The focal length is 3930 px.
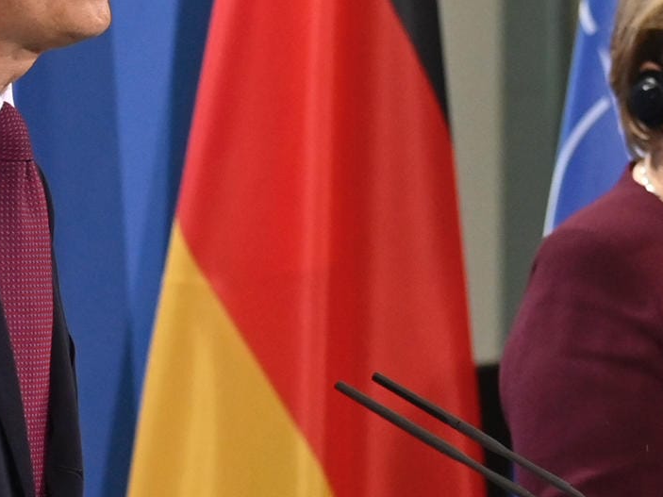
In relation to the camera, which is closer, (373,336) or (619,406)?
(619,406)

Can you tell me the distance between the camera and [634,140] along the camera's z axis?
463cm

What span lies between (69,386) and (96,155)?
5.42 ft

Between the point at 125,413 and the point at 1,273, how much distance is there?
190 cm

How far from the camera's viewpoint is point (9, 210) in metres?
3.15

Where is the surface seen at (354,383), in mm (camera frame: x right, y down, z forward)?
(29, 175, 5120)

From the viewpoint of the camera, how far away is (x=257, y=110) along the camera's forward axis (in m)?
4.97

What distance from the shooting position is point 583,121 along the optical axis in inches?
226

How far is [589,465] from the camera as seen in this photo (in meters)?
4.10

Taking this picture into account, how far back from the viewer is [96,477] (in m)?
4.94

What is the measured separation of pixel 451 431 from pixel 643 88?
0.75 metres

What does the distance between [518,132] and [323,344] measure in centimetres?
252

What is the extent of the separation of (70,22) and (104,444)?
1.92m

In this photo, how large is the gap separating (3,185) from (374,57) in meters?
2.08

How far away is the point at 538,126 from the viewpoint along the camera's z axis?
24.4 feet

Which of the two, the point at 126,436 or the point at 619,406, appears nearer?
the point at 619,406

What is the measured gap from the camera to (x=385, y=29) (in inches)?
205

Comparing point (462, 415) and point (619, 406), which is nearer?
point (619, 406)

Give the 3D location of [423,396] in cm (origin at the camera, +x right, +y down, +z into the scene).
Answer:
(12, 20, 523)

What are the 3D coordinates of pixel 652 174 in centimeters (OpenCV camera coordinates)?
(38, -9, 461)

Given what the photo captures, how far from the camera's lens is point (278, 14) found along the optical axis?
16.5 feet
